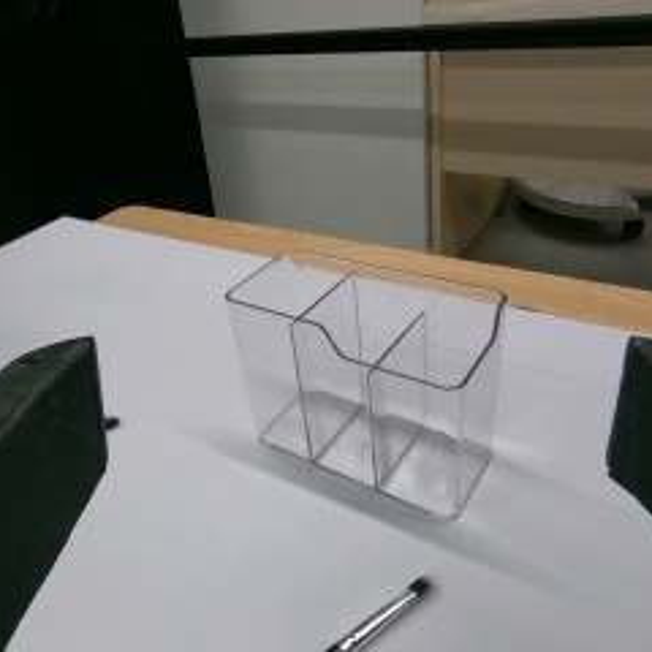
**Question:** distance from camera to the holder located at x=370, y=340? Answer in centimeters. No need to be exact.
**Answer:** 33 cm.

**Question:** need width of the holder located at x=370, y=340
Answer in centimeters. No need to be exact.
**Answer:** Just about 13 cm.

